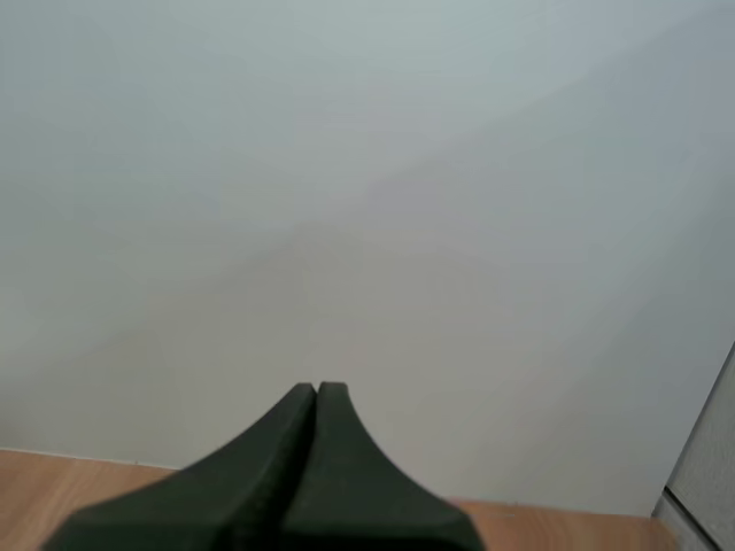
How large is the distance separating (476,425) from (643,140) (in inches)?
12.51

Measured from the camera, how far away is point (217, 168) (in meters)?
0.371

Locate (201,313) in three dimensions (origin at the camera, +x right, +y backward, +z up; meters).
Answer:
(-0.160, -0.420, -0.032)

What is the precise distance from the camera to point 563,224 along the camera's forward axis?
1.310 feet

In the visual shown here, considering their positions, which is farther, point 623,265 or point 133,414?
point 133,414

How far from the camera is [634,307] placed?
43.2 cm

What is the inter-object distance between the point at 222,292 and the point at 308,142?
6.24 inches

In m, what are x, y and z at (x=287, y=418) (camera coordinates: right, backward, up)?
(-0.017, -0.090, -0.028)

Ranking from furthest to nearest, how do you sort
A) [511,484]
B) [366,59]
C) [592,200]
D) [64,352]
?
[511,484] > [64,352] > [592,200] > [366,59]

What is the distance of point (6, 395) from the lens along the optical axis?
1.469ft

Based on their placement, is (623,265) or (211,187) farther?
(623,265)

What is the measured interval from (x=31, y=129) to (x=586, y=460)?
63.1cm

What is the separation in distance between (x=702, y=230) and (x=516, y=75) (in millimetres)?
228

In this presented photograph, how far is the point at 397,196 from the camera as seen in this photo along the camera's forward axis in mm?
385

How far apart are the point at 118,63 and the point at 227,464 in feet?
1.232

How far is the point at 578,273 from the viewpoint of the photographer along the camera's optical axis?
41.8cm

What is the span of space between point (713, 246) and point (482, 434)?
0.291 meters

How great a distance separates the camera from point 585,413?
479 millimetres

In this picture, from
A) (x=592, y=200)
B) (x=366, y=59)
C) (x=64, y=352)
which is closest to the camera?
(x=366, y=59)

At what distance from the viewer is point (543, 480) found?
51.2 centimetres

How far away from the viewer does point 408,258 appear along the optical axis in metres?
0.406

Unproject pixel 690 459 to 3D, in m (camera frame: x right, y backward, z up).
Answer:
(0.361, -0.497, -0.203)

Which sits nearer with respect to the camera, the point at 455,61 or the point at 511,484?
the point at 455,61
